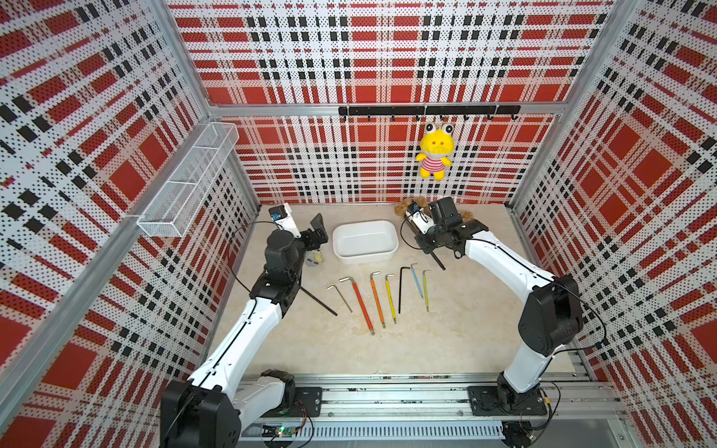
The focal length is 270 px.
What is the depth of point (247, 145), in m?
1.044
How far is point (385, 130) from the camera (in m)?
1.005
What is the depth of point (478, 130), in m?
1.005
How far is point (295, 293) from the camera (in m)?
0.604
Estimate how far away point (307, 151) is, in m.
1.073
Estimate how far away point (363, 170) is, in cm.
116.6
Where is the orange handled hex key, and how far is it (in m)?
(377, 299), 0.943 m
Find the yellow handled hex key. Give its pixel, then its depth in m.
(390, 295), 0.955 m
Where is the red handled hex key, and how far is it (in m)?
(357, 293), 0.957 m
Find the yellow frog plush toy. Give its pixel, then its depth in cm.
(436, 143), 92.9 cm
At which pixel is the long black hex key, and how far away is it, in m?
(301, 287), 0.977 m
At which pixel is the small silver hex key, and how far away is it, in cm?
(332, 286), 97.7 cm
